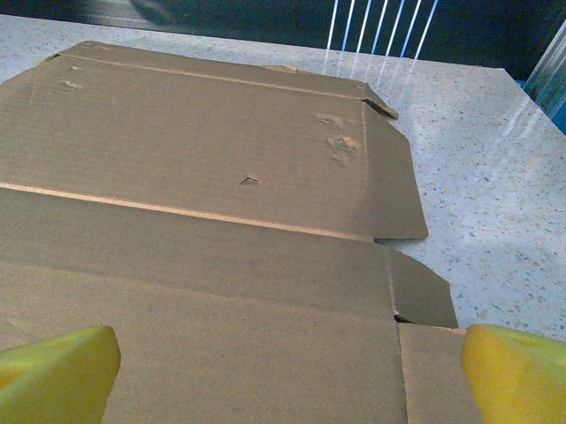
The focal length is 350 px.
Operator: As seen in the photo, which lies farther from the camera: the surface at (118, 283) or the surface at (324, 40)?
Robot: the surface at (324, 40)
Operator: Given the surface at (41, 200) and the surface at (65, 374), return the one farther from the camera.
Robot: the surface at (41, 200)
Operator: Which has the larger depth value, the surface at (421, 256) or the surface at (348, 275)?
Robot: the surface at (421, 256)
Operator: How far away does the surface at (286, 276) sit from the point where this was shot? Round it.
Robot: 18 cm
